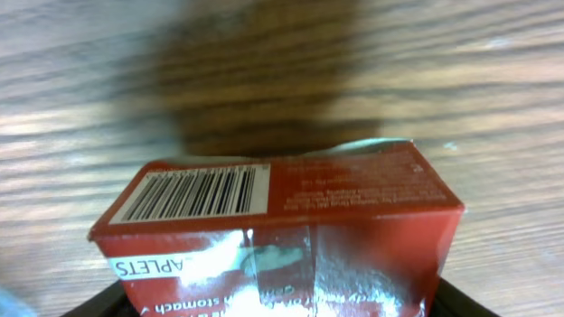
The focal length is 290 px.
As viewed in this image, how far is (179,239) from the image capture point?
5.7 centimetres

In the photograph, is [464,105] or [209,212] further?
[464,105]

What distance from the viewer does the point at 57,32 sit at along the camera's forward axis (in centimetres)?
7.0

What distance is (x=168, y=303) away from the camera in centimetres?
6.5

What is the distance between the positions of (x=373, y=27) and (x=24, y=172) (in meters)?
0.114

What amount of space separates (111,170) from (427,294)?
0.097m

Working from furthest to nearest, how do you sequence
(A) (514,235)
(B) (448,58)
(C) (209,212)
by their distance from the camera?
(A) (514,235)
(B) (448,58)
(C) (209,212)

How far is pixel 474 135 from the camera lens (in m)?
0.098

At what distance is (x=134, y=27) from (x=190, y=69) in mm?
16

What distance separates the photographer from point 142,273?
0.060 m

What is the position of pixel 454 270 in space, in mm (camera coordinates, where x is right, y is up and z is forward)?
(86, -56, 147)

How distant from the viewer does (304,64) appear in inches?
3.13

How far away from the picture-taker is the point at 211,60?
0.253ft

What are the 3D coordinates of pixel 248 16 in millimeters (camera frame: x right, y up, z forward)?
(-8, 35, 71)

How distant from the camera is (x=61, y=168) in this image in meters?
0.093

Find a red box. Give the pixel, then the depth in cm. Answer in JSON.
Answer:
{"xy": [283, 220], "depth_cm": 5.7}

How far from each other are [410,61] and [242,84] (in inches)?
1.86

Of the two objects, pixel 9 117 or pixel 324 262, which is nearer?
pixel 324 262
